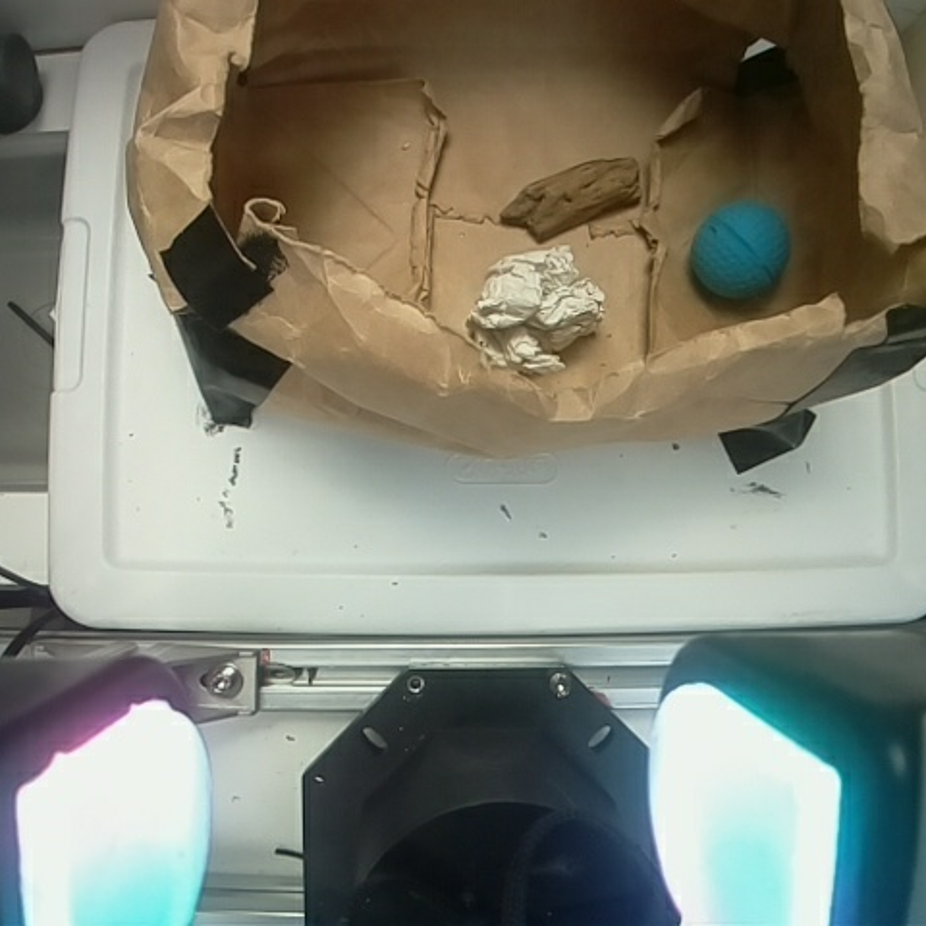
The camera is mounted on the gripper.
Input: If you removed whichever of the blue ball or the white plastic lid is further left in the image, which would remain?
Output: the blue ball
Input: Suppose the lens faces south horizontally: is the blue ball more to the west or east of the image centre?
Output: west
Input: Suppose you tipped the photo onto its side so its top edge faced right. Which of the white plastic lid or the brown wood chip at (x=575, y=191) would sit nearer the right edge?
Output: the brown wood chip
Input: If a horizontal line swept up the image from its bottom edge, which would it touch first, the brown wood chip at (x=575, y=191) or the white plastic lid?
Output: the white plastic lid
